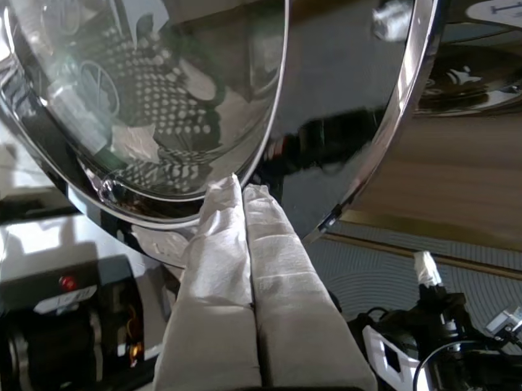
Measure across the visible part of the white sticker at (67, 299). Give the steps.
Actual size ~ 12.1 cm
Endpoints: (33, 309), (95, 291)
Size in the image = sqrt((95 - 33)**2 + (309 - 291)**2) = 65 px
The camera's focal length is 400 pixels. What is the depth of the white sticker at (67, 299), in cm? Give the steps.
Depth = focal length * actual size / size in the image = 400 * 12.1 / 65 = 74.5 cm
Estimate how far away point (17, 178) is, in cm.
89.4
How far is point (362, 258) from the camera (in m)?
1.13
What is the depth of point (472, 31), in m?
0.68
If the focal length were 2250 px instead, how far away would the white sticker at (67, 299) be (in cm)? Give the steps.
Depth = focal length * actual size / size in the image = 2250 * 12.1 / 65 = 418.8 cm
